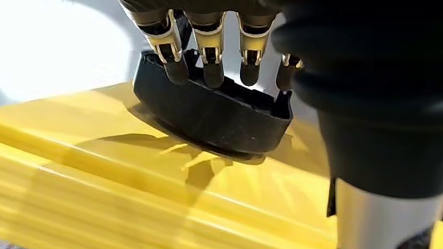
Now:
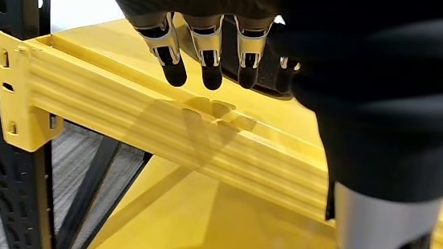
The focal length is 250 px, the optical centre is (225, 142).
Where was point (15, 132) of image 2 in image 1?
out of view
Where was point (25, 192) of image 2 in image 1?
out of view
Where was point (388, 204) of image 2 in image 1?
on the gripper
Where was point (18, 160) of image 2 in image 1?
out of view
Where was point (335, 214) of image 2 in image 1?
on the gripper
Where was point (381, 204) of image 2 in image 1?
on the gripper
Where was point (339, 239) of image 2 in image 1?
on the gripper
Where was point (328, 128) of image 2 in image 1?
on the gripper
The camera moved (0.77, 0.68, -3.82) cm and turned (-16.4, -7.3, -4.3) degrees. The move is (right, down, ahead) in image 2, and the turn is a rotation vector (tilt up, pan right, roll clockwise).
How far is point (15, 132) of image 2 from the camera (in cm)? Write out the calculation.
Same point in image 1: out of view, so can't triangulate
Depth ~ 19.7 cm
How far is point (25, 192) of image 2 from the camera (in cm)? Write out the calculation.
Same point in image 1: out of view, so can't triangulate
Depth ~ 25.2 cm
